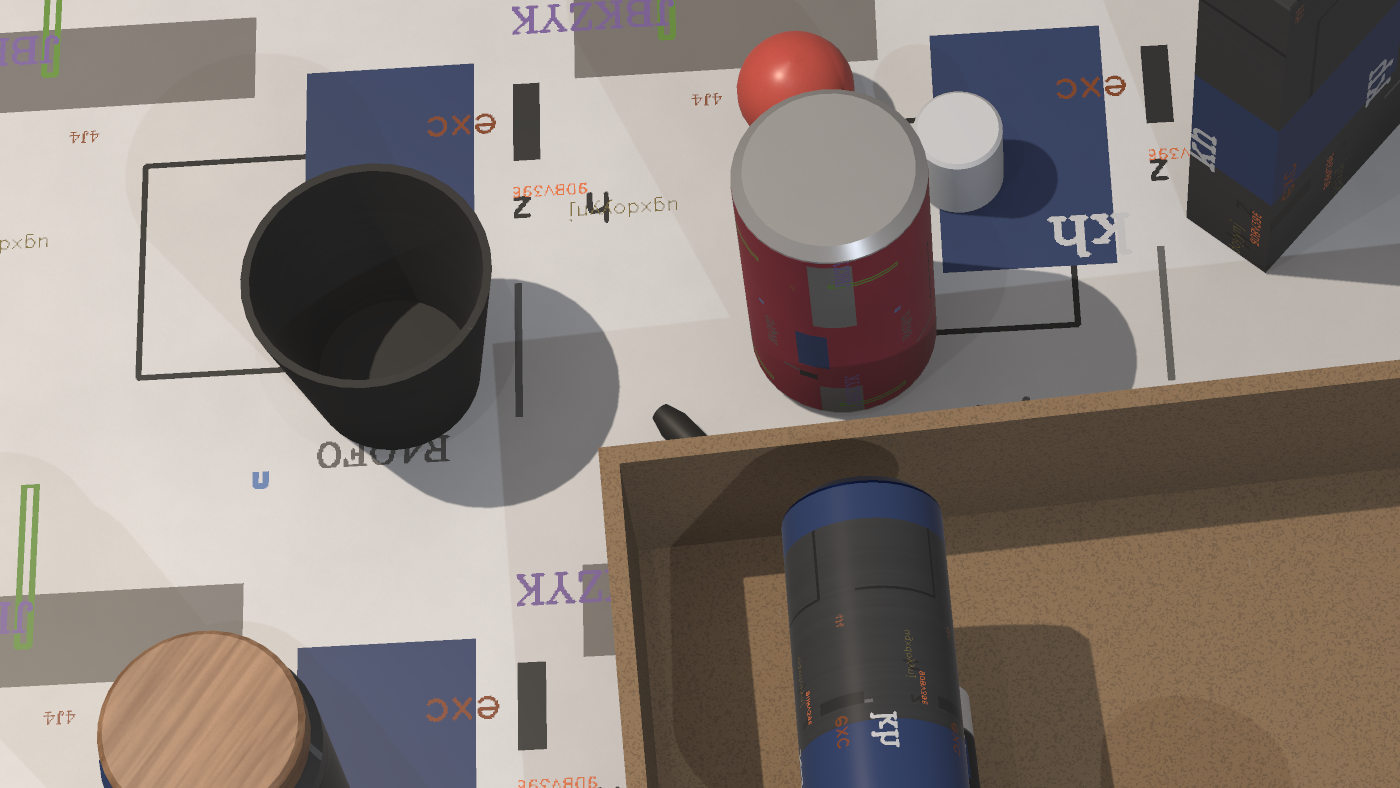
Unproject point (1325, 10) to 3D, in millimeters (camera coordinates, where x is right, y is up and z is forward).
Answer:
(204, 125, 1401)

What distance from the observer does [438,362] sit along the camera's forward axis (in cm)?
145.6

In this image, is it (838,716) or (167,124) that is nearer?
(838,716)

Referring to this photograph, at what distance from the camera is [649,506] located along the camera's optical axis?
4.819ft

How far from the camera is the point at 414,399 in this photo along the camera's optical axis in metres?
1.48

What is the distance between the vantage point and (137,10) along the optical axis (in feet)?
5.31

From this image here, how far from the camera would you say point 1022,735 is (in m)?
1.46

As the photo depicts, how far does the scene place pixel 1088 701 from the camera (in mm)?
1464

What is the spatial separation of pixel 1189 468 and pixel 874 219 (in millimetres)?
152

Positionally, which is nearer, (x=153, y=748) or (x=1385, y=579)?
(x=153, y=748)

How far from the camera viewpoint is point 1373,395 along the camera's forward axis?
143.9 cm

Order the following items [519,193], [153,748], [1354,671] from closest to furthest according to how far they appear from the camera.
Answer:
1. [153,748]
2. [1354,671]
3. [519,193]

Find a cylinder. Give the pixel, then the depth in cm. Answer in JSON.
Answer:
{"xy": [961, 150], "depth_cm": 152.5}

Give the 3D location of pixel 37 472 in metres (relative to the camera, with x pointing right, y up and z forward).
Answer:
(-0.237, -0.028, 1.535)

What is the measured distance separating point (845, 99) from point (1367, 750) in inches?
11.08

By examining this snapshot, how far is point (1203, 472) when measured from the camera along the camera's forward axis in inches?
58.38

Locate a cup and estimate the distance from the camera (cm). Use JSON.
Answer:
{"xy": [373, 300], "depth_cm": 154.8}

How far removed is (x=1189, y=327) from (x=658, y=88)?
218mm

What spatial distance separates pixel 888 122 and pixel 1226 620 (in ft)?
0.69
